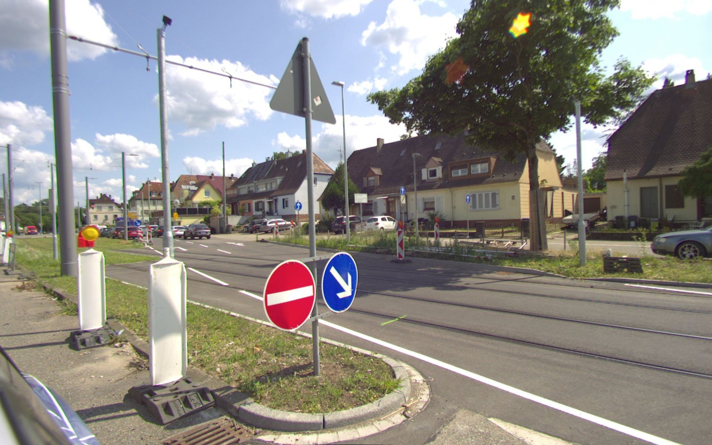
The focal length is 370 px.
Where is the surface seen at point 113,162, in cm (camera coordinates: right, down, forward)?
(-2318, -554, 3617)

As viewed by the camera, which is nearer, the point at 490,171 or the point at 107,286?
the point at 107,286

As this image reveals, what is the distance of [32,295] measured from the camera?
8129mm

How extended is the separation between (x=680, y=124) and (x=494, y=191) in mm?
11399

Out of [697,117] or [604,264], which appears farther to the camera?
[697,117]

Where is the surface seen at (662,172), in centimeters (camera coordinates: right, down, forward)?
(1811, -277, 2146)

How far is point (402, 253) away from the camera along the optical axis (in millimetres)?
13596

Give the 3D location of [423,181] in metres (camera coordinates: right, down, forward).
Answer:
(6.76, -3.60, 34.15)

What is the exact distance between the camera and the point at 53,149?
11272 mm

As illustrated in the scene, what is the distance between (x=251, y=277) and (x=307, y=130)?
26.0 ft

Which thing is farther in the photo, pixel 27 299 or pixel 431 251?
pixel 431 251

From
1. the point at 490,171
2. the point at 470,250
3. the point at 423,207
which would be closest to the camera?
the point at 470,250

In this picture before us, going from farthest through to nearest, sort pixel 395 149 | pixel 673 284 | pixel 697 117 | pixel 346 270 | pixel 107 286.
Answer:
1. pixel 395 149
2. pixel 697 117
3. pixel 346 270
4. pixel 107 286
5. pixel 673 284

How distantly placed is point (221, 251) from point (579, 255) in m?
17.1

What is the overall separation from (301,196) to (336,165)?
11569mm

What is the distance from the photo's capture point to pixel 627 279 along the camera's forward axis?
812cm

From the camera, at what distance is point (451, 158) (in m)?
33.6

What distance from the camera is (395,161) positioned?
3892cm

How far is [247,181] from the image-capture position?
61919 millimetres

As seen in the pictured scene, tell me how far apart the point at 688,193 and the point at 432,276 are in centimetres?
1835

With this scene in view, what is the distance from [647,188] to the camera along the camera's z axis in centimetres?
2235

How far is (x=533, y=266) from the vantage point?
9860 mm

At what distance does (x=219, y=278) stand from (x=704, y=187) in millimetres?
22418
